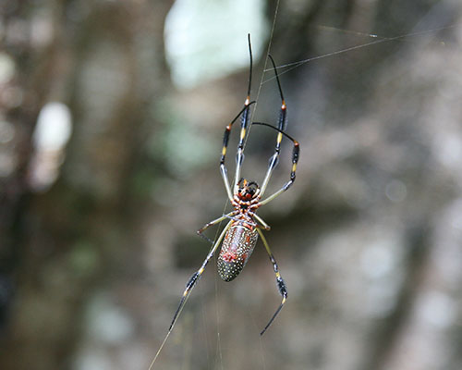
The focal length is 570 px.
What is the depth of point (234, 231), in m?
0.162
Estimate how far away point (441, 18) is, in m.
0.233
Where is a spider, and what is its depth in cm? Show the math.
Pixel: (244, 204)
Opposite edges: (169, 329), (272, 57)
Apparent size = sqrt((272 - 169)**2 + (329 - 57)**2) = 291 px
Real size ~ 8.3 cm
Distance = focal length * real size / apparent size = 570 * 8.3 / 291 = 16.3 cm
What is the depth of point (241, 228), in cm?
16.2
